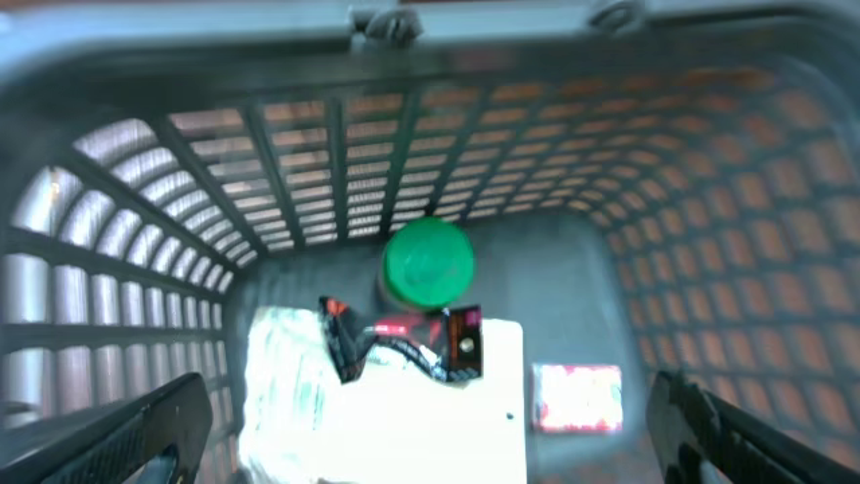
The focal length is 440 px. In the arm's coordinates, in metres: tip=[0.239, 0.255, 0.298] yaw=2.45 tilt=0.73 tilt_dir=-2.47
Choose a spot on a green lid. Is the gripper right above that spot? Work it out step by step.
Green lid: pixel (427, 264)
Going straight down, the gripper lands at: (367, 366)
Gap right in the image ~ 0.037 m
Gap up in the image ~ 0.072 m
Image right, in the arm's axes = (cos(yaw), sin(yaw)) = (cos(2.45), sin(2.45)) = (-0.770, 0.638)
Image up, in the arm's axes = (-sin(yaw), cos(yaw)) = (-0.638, -0.770)
Move = gap right * image right + gap up * image up = 0.037 * (-0.770, 0.638) + 0.072 * (-0.638, -0.770) = (-0.074, -0.032) m
New position = tip + move = (0.239, 0.255) + (-0.074, -0.032) = (0.165, 0.223) m
Distance to move = sqrt((-0.074)**2 + (-0.032)**2) = 0.081 m
Lined up (within 0.02 m)? 0.081 >= 0.02, so no
